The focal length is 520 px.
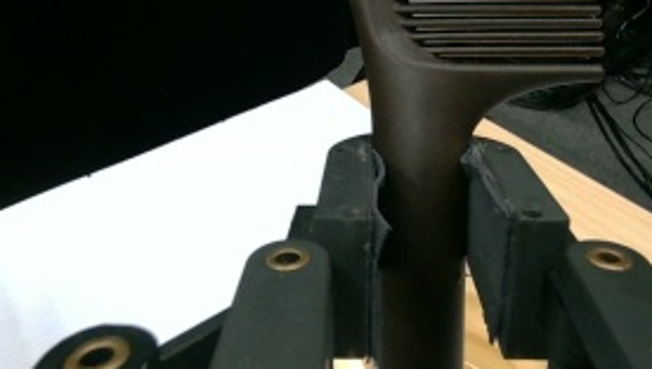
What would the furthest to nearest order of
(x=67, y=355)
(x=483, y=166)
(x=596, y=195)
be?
(x=596, y=195)
(x=483, y=166)
(x=67, y=355)

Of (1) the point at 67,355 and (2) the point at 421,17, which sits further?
(2) the point at 421,17

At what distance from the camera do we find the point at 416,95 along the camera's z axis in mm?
92

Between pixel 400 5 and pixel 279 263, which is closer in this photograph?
pixel 279 263

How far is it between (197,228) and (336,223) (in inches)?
13.34

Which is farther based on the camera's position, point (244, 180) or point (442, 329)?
point (244, 180)

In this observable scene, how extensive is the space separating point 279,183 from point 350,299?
35.4cm

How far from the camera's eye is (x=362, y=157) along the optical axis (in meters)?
0.097

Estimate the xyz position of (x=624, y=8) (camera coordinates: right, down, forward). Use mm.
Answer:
(1005, -590, 1597)

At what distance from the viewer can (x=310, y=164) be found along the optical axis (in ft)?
1.460

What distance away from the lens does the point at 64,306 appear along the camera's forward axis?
1.172 feet

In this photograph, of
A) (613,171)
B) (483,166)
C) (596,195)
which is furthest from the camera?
(613,171)

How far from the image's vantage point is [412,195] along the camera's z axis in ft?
0.316

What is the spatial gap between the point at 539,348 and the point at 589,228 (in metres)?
0.350

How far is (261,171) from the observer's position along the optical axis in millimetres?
444

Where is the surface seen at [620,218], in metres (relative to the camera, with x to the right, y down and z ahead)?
(0.233, 0.028, 0.388)

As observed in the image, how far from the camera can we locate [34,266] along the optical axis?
0.387m

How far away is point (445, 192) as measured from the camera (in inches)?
3.76

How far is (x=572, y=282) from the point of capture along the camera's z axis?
0.065 meters

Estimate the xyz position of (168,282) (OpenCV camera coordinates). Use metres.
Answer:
(-0.105, 0.066, 0.364)

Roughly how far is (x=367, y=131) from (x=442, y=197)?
1.250 ft

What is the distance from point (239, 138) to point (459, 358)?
0.395m

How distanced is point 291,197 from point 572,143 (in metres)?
1.327
